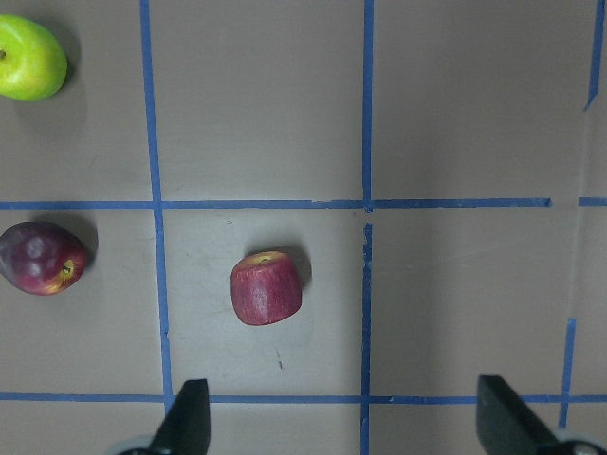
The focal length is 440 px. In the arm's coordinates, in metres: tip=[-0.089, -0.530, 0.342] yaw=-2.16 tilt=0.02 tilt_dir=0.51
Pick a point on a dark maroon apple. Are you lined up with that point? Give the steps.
Dark maroon apple: pixel (39, 257)
Where the gripper would land: (324, 247)
Error right in the image ~ -0.293 m
Error up in the image ~ 0.004 m
Image right, in the arm's axes = (cos(yaw), sin(yaw)) = (cos(-2.16), sin(-2.16)) = (-0.556, -0.831)
Image up, in the arm's axes = (-sin(yaw), cos(yaw)) = (0.831, -0.556)
Move = error right * image right + error up * image up = -0.293 * (-0.556, -0.831) + 0.004 * (0.831, -0.556) = (0.166, 0.241) m
Goal = tip + move = (-0.089, -0.530) + (0.166, 0.241) = (0.077, -0.289) m
Length of the move = sqrt(0.166**2 + 0.241**2) = 0.293 m
Lined up (within 0.02 m)? 0.293 >= 0.02, so no
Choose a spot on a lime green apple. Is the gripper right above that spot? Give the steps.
Lime green apple: pixel (29, 57)
Where the gripper would land: (324, 247)
Error right in the image ~ -0.282 m
Error up in the image ~ 0.201 m
Image right, in the arm's axes = (cos(yaw), sin(yaw)) = (cos(-2.16), sin(-2.16)) = (-0.556, -0.831)
Image up, in the arm's axes = (-sin(yaw), cos(yaw)) = (0.831, -0.556)
Move = error right * image right + error up * image up = -0.282 * (-0.556, -0.831) + 0.201 * (0.831, -0.556) = (0.324, 0.123) m
Goal = tip + move = (-0.089, -0.530) + (0.324, 0.123) = (0.235, -0.407) m
Length of the move = sqrt(0.324**2 + 0.123**2) = 0.347 m
Lined up (within 0.02 m)? 0.347 >= 0.02, so no
